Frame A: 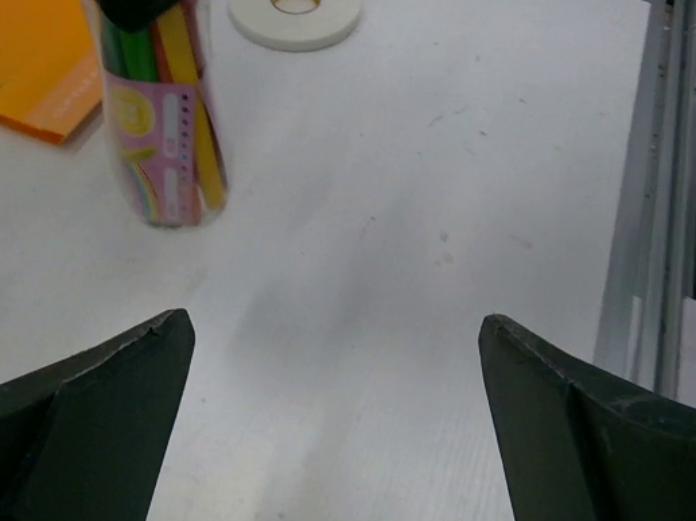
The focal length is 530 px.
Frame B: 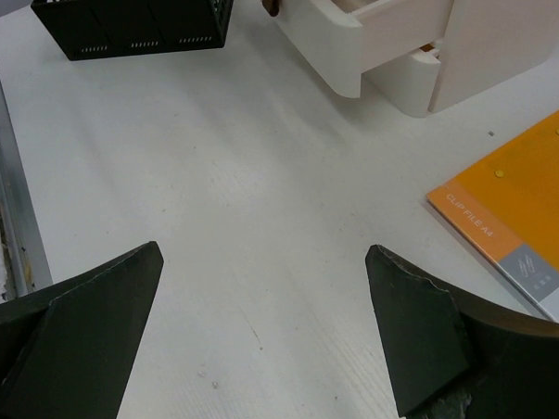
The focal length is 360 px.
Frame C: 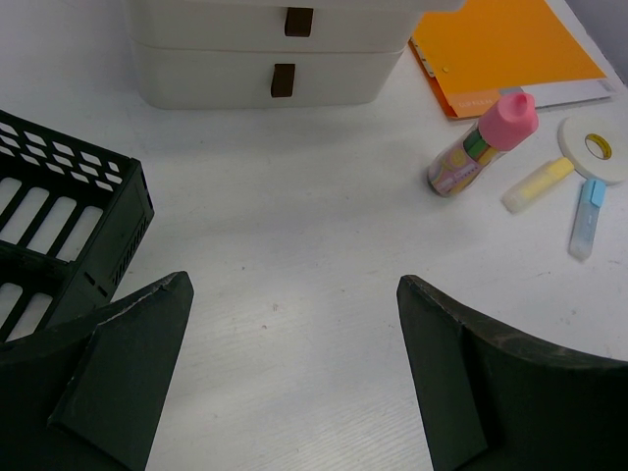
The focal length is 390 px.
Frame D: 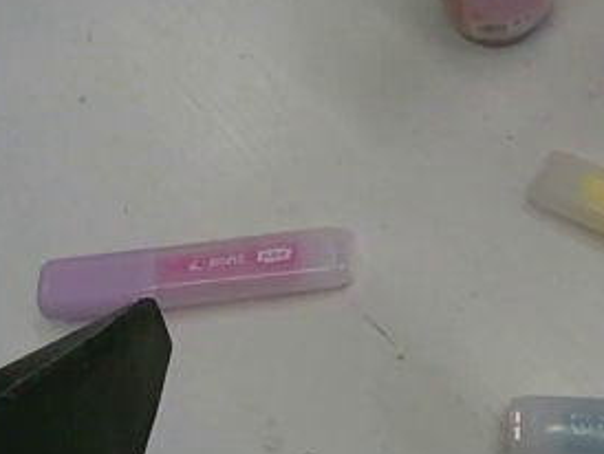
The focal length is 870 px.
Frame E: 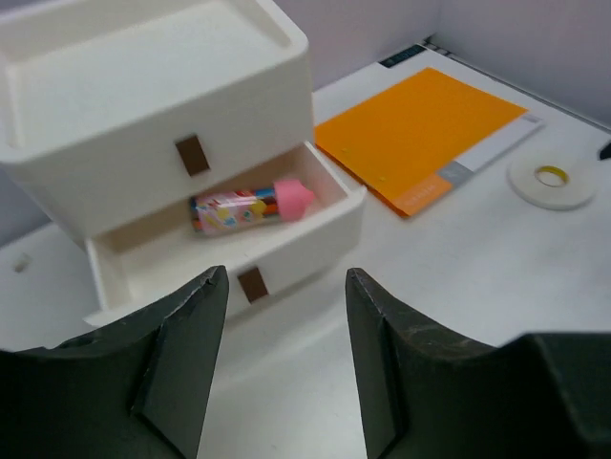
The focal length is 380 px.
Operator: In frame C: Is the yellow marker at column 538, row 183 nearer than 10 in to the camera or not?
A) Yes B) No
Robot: B
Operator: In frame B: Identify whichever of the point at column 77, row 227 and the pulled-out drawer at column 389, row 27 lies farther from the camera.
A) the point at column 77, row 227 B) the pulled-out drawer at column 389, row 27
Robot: A
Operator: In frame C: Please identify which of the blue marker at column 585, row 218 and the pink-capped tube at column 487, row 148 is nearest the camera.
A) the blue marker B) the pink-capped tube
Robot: B
